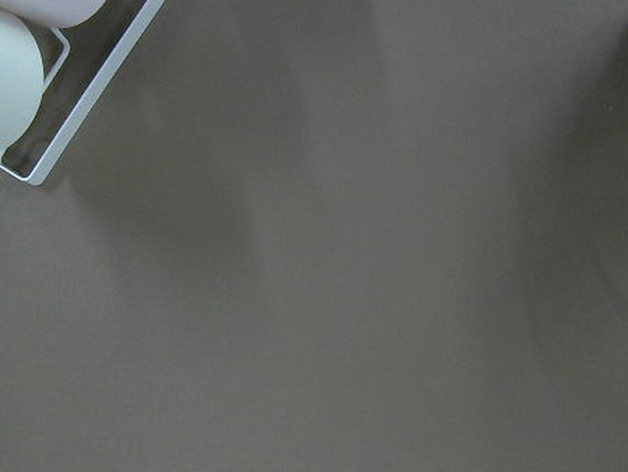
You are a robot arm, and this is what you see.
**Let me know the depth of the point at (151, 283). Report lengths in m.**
Depth: 0.406 meters.

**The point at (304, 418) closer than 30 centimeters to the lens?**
no

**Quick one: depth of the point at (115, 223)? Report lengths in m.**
0.414 meters, roughly.

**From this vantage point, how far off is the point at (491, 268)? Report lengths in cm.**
About 38.5 centimeters.

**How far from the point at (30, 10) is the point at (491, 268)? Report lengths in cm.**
~28.0 centimeters

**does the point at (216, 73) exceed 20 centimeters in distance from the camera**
yes

